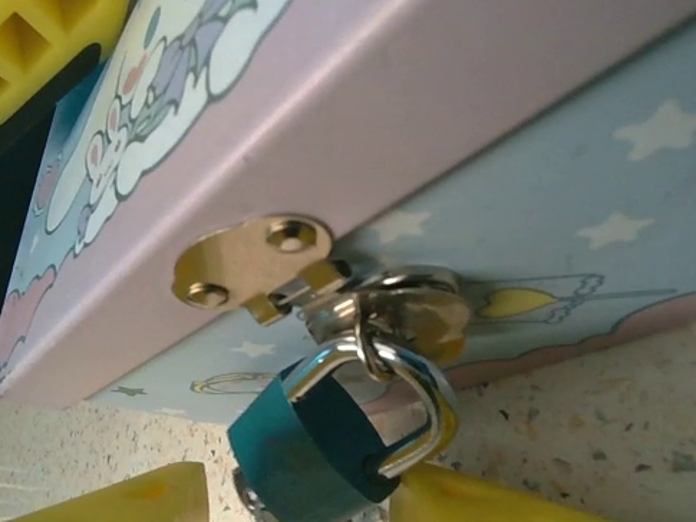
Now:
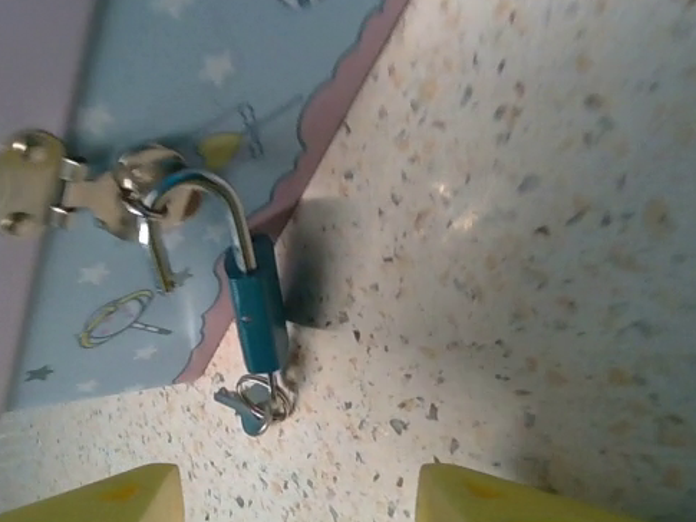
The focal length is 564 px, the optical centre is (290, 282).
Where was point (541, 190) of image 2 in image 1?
out of view
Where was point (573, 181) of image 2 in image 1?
out of view
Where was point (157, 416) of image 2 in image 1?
out of view
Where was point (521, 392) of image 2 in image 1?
out of view
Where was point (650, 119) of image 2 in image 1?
out of view
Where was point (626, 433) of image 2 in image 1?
out of view
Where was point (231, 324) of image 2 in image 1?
hidden
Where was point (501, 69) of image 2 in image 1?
out of view
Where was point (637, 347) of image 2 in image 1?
out of view
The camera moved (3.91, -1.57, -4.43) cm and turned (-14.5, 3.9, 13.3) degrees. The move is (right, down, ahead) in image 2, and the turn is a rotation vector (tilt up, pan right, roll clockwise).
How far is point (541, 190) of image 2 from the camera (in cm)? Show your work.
Same point in image 1: out of view, so can't triangulate
Depth ~ 9.0 cm
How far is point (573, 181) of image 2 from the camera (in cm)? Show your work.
Same point in image 1: out of view, so can't triangulate
Depth ~ 8.6 cm
